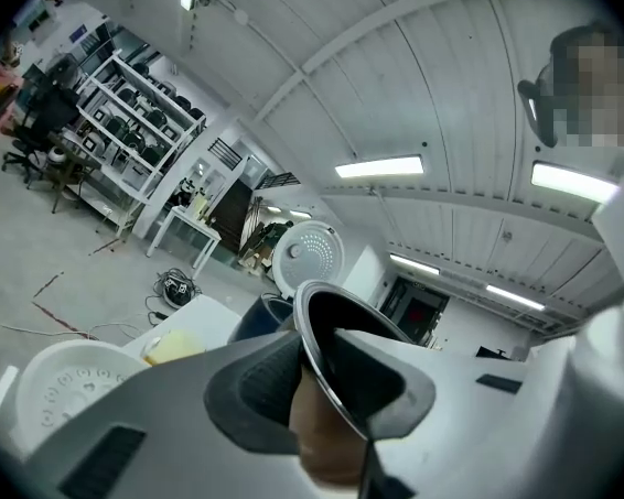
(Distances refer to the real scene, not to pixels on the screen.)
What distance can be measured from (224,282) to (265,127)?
304.0 centimetres

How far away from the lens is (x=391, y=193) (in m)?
2.370

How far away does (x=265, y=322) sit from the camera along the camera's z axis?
29.3cm

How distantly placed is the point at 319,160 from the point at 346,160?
615 millimetres

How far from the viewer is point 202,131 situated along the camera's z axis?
2.081 metres

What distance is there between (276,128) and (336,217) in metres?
2.517

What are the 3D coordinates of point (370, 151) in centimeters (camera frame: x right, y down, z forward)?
(80.3, -135.1, 202.1)

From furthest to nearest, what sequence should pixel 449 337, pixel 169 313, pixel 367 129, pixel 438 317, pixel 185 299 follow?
pixel 438 317, pixel 449 337, pixel 367 129, pixel 185 299, pixel 169 313

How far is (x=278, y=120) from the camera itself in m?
2.401

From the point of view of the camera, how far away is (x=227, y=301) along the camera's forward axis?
7.880 feet

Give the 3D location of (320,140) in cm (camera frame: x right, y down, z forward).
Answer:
(12.6, -174.3, 238.0)

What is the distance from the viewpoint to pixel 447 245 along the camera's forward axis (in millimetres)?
2670

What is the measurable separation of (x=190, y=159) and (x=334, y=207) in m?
3.238

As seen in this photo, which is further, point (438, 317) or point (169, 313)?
point (438, 317)

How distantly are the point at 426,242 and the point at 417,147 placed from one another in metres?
2.225

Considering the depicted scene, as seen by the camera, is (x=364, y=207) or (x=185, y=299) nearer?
(x=185, y=299)

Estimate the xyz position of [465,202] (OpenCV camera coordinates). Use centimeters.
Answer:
(184.9, -57.9, 153.4)

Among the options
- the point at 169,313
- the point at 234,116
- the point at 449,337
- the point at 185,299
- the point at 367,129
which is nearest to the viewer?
the point at 169,313

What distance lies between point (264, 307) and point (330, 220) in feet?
15.403

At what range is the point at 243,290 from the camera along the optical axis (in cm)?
329.9

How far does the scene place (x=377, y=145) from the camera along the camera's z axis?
1.875 meters

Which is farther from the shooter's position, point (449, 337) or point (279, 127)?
point (449, 337)

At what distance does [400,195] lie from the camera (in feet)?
7.361
